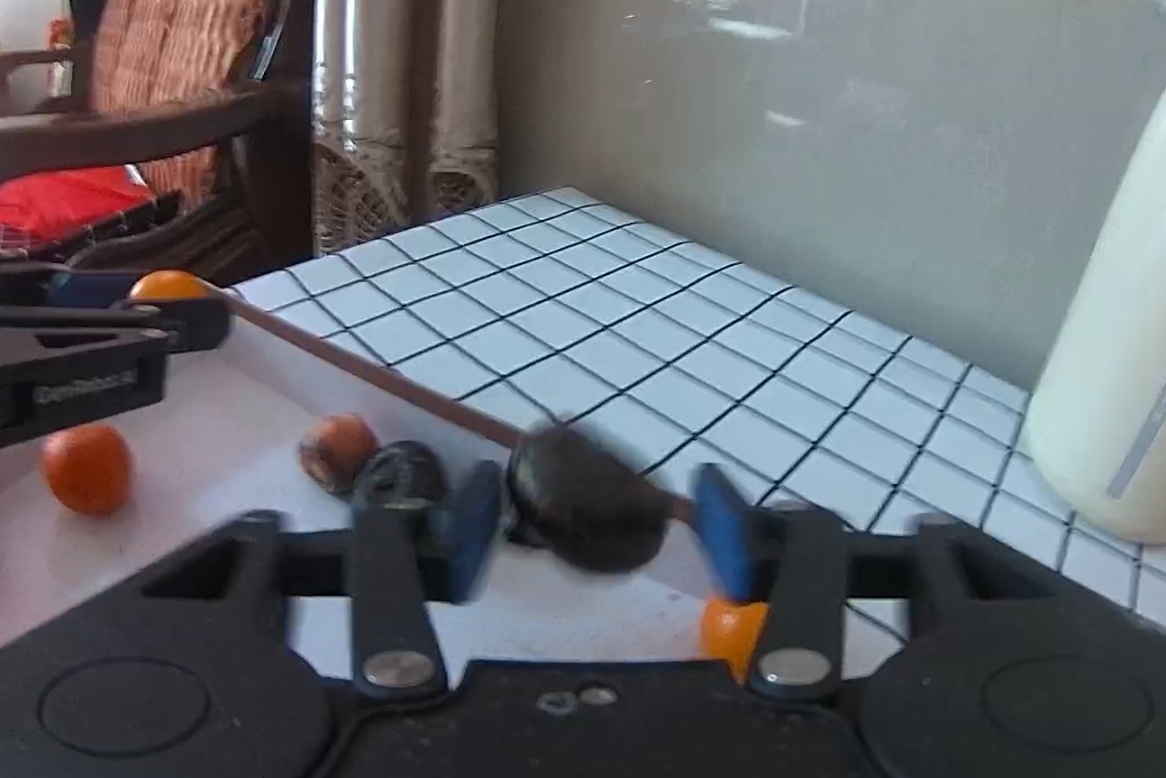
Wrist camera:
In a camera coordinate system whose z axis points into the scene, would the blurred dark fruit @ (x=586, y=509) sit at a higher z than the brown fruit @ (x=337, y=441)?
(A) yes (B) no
B

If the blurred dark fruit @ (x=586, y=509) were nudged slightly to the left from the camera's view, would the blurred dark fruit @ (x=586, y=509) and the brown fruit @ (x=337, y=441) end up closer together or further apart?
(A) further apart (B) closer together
B

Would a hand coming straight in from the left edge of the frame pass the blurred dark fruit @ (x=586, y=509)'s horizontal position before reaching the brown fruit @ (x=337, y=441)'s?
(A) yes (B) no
B

